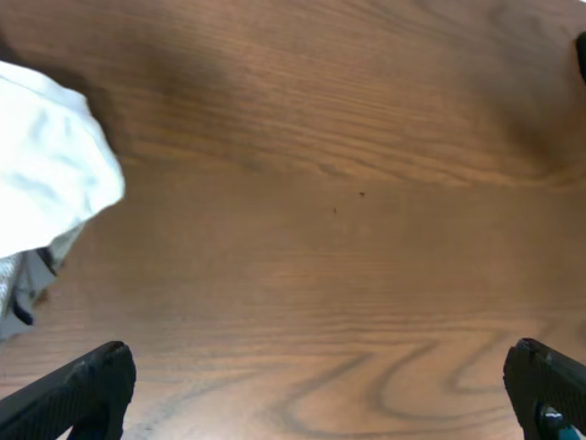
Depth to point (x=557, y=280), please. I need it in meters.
That's 0.504 meters.
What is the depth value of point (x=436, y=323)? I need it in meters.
0.423 meters, roughly.
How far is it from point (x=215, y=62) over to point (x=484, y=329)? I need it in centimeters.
41.1 centimeters or so.
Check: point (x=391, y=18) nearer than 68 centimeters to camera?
yes
